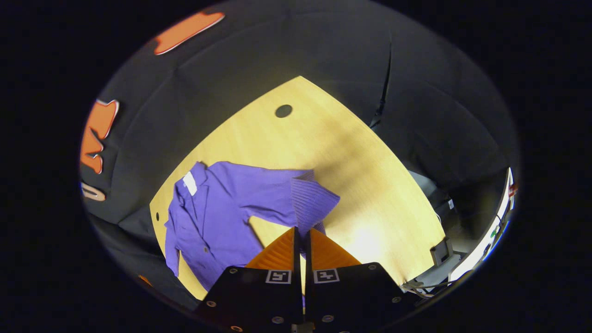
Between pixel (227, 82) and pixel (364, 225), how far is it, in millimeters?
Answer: The distance is about 528 mm.
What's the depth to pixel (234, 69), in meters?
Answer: Pixel (234, 69) sits about 0.282 m away.
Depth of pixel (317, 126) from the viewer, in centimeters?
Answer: It's 35.3 cm away.
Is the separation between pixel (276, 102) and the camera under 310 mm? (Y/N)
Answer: N
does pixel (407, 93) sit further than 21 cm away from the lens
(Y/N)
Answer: Y
